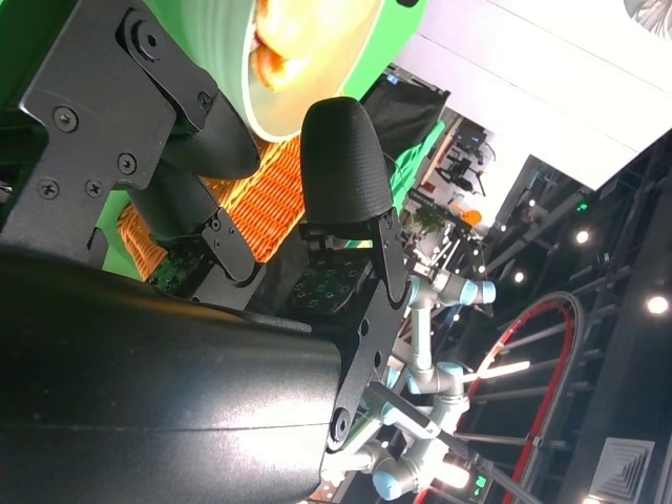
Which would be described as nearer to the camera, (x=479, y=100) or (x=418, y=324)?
(x=418, y=324)

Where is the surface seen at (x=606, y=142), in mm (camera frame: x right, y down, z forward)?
(1635, -677, 2499)

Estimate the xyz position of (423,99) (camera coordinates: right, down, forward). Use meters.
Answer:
(0.245, -0.462, 1.232)

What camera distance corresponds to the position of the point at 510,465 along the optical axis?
4.30 m

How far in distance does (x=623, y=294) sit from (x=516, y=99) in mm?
2847

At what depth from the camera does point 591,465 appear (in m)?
3.17

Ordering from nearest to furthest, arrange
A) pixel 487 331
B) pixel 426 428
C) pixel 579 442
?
pixel 426 428, pixel 579 442, pixel 487 331

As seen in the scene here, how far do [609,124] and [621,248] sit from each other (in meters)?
2.59

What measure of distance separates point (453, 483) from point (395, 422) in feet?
11.48

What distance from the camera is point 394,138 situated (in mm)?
1191

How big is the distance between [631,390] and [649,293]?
0.96 metres

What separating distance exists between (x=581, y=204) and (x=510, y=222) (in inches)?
36.50

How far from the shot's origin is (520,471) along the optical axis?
3803mm

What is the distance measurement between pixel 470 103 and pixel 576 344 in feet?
9.47

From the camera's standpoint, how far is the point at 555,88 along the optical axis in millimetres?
2387

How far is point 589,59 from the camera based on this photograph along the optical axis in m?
2.15

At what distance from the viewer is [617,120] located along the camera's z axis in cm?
234.2

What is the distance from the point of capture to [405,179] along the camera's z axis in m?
1.26

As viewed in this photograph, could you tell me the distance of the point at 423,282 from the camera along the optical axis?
1.45 metres

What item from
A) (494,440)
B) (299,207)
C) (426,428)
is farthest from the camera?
(494,440)

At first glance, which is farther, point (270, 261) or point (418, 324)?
point (418, 324)

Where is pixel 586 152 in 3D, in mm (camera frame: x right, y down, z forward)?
(1585, -642, 2624)
